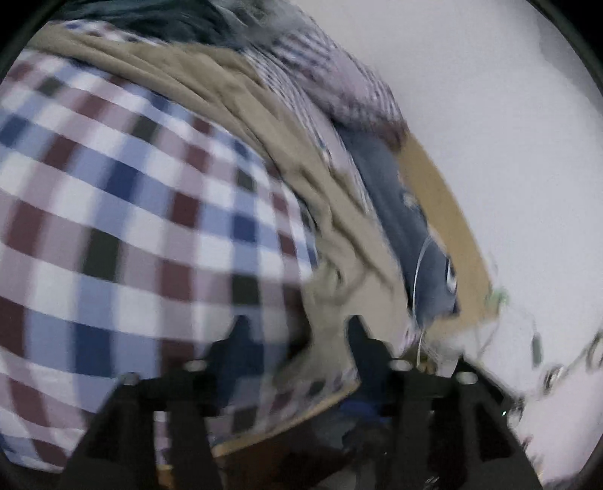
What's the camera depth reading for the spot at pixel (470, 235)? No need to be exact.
0.88 m
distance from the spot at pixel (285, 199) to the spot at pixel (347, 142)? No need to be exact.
0.97 m
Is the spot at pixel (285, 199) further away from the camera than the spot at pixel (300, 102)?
No
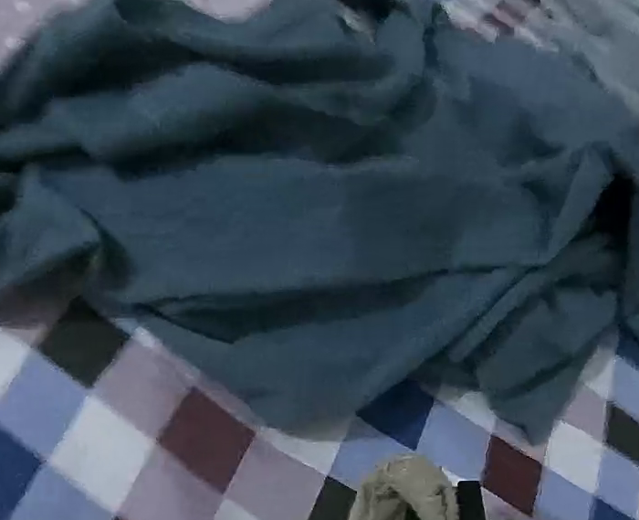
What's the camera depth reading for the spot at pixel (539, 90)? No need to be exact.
0.20 m
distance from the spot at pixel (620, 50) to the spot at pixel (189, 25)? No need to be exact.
0.30 m
